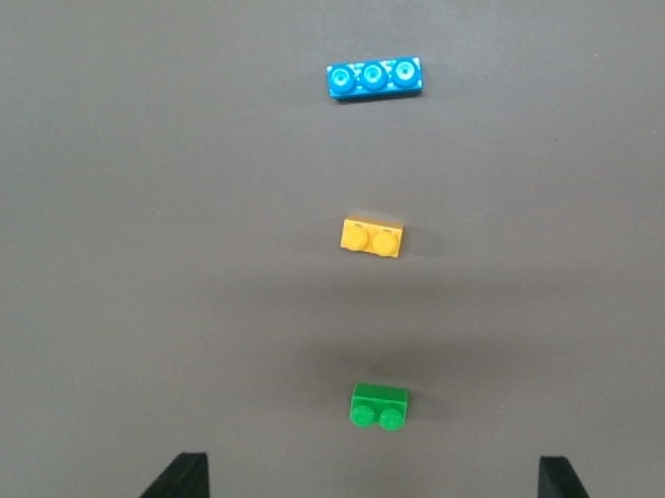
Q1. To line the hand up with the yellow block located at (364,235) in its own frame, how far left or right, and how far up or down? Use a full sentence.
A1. The in-plane displacement from the gripper axis to the yellow block located at (364,235) amounts to 40 millimeters to the left and 47 millimeters up.

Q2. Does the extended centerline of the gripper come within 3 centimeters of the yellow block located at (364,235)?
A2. No

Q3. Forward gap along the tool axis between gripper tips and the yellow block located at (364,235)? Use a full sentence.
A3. The approach-axis offset between the TCP and the yellow block located at (364,235) is 433 millimeters.

